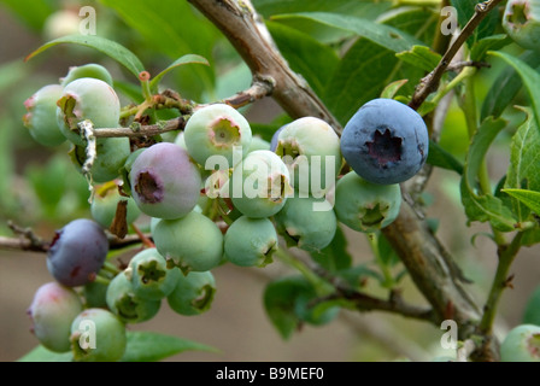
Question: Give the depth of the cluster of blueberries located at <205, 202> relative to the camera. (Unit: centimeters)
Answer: 20.1

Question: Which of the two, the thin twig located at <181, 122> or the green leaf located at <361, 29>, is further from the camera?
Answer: green leaf

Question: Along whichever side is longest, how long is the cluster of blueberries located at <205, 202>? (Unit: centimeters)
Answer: 6.9

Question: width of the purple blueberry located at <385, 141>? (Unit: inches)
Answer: 0.6

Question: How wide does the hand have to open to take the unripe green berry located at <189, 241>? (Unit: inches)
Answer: 0.5

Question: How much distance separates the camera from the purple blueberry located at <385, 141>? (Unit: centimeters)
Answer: 18.1

